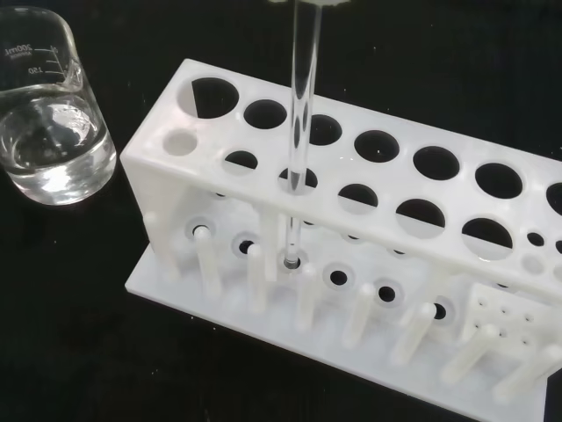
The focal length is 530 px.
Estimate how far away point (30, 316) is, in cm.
29.7
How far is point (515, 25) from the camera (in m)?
0.434
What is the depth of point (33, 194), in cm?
32.9
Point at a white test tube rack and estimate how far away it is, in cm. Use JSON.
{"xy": [410, 320], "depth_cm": 24.1}
